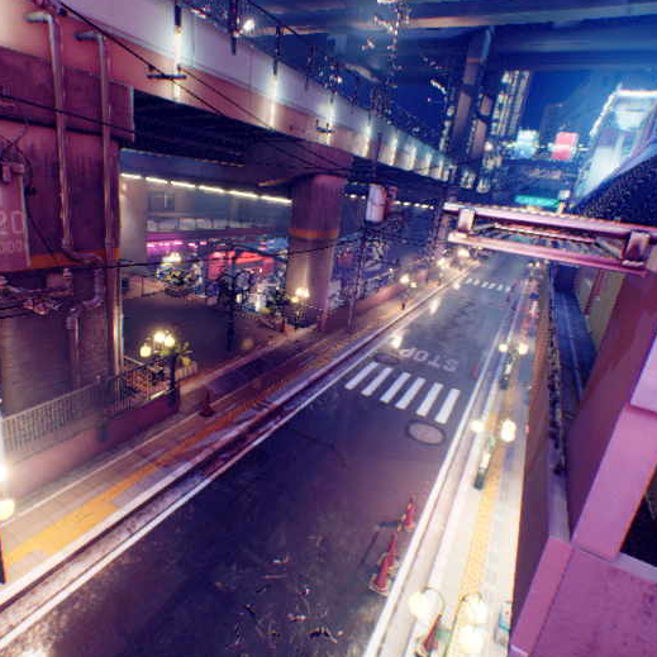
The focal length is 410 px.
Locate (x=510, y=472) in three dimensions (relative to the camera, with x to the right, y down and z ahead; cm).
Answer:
(543, 428, 1251)

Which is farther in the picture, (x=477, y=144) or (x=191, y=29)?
(x=477, y=144)

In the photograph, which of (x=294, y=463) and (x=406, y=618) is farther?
(x=294, y=463)

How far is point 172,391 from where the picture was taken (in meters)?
12.3

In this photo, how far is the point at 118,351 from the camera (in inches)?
475

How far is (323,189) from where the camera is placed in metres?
20.0

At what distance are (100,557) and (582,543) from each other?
891 centimetres

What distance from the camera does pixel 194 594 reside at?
790cm

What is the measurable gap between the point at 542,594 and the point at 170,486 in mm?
9254

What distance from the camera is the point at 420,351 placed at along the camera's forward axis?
21.5 m

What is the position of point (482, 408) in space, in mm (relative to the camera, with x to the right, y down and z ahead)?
(6121, 3139, 16500)

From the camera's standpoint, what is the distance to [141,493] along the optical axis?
31.8ft

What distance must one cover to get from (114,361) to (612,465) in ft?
39.2

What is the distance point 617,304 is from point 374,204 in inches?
633

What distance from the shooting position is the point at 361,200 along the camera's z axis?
6168 centimetres

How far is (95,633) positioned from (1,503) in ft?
8.99

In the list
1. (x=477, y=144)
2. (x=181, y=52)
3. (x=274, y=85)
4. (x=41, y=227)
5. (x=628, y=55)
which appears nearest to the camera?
(x=41, y=227)

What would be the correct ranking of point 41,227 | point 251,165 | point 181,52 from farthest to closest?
1. point 251,165
2. point 181,52
3. point 41,227

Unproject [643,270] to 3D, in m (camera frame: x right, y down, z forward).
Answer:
(1.87, -0.35, 2.45)

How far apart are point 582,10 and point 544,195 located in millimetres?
42561

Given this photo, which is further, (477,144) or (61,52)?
(477,144)

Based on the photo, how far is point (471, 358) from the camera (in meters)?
21.5

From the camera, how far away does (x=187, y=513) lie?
9.62 meters
